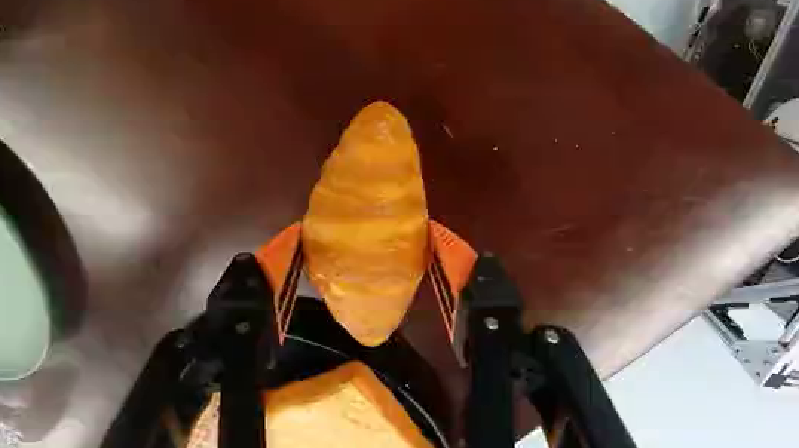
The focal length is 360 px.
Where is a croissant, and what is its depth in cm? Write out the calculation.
Location: (366, 226)
Edges: (302, 224), (426, 224)
Size in pixels = 426 - 302 = 124 px
Actual size ≈ 6.1 cm
Distance = focal length · actual size / size in pixels = 360 · 6.1 / 124 = 17.7 cm
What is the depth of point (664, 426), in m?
1.048
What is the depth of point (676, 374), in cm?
96.5
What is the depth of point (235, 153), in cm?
20.8
